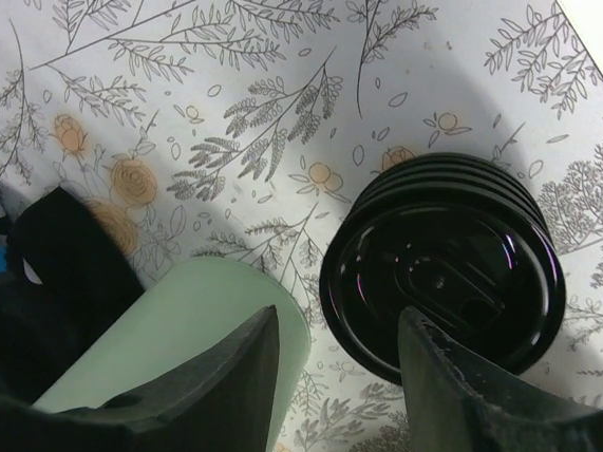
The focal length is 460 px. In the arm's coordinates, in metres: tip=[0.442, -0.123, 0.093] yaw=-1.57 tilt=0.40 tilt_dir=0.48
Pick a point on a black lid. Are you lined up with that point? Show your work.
Black lid: pixel (439, 248)
Spot straight below the gripper: (353, 268)
Gap right in the image ≈ 0.032 m
Gap up in the image ≈ 0.007 m
Image right, in the arm's axes = (cos(yaw), sin(yaw)) = (cos(-1.57), sin(-1.57)) = (0.001, -1.000)
Image up, in the arm's axes = (-sin(yaw), cos(yaw)) = (1.000, 0.001)
Move = gap right × image right + gap up × image up = 0.032 × (0.001, -1.000) + 0.007 × (1.000, 0.001) = (0.007, -0.032) m
Target = tip + move = (0.442, -0.123) + (0.007, -0.032) = (0.449, -0.155) m
Distance to move = √(0.007² + (-0.032)²) = 0.033 m
Lined up (within 0.02 m)? 0.033 ≥ 0.02, so no
